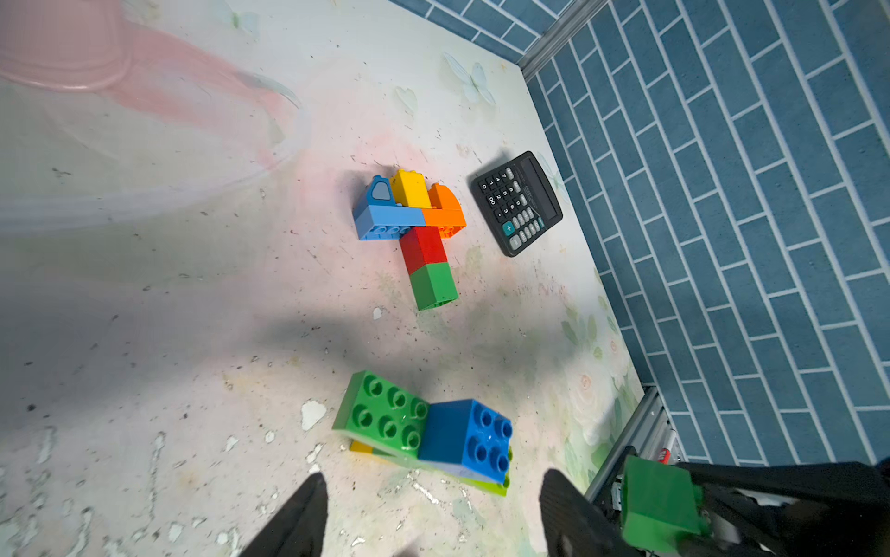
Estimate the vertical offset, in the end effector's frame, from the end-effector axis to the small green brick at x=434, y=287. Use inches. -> down: 1.7in
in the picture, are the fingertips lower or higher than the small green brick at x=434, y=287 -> lower
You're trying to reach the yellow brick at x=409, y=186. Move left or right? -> left
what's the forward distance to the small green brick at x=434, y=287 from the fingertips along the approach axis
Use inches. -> 8.6in
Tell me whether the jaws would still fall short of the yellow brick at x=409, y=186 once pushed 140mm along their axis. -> yes
